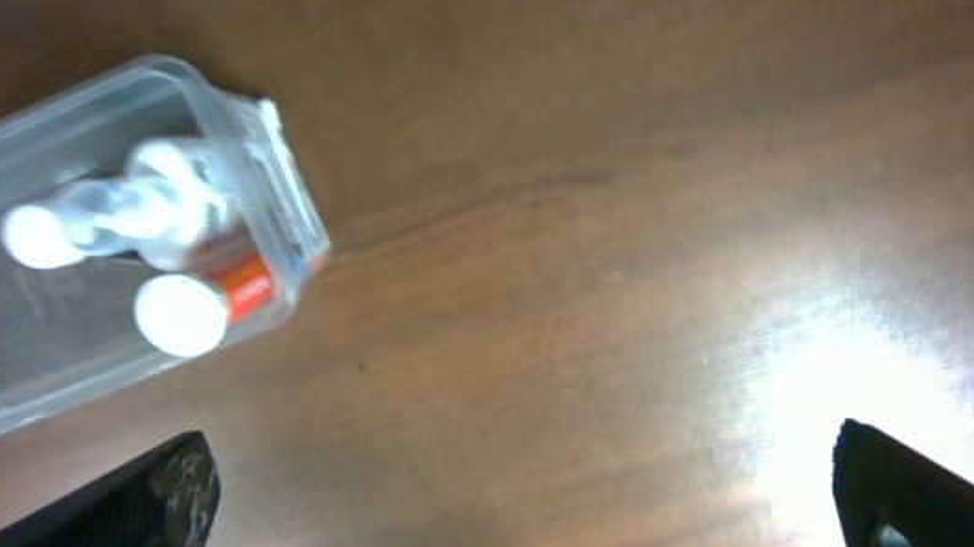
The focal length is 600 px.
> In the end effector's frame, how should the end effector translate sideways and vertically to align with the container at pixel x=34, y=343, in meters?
To center the container at pixel x=34, y=343 on the tool axis, the gripper moves 0.317 m left and 0.154 m down.
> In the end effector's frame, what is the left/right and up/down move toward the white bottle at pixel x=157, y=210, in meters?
Aligning the claw with the white bottle at pixel x=157, y=210 in the end effector's frame takes 0.155 m left and 0.024 m down.
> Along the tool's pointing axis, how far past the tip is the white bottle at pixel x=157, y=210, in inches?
The axial distance from the jaws to the white bottle at pixel x=157, y=210 is 6.9 in.
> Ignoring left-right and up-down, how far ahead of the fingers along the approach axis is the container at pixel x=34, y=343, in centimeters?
In the gripper's forward direction, the gap from the tips to the container at pixel x=34, y=343 measures 26.2 cm.
